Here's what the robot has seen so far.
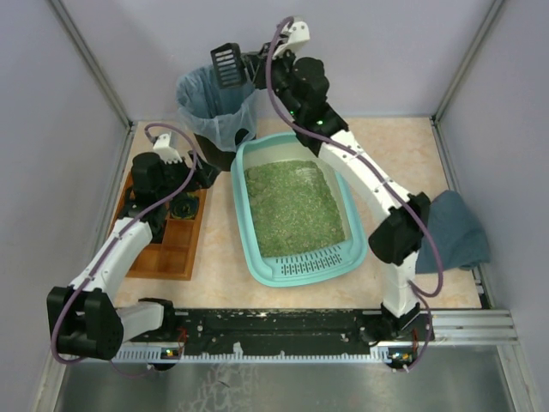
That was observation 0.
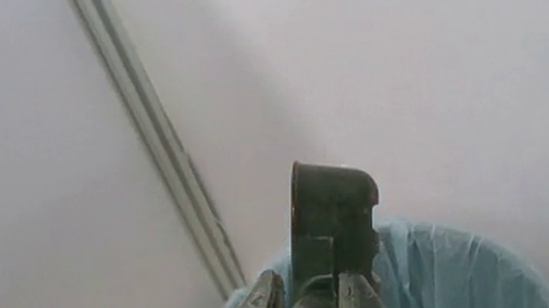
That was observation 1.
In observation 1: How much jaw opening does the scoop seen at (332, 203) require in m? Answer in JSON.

{"answer_m": 0.024}

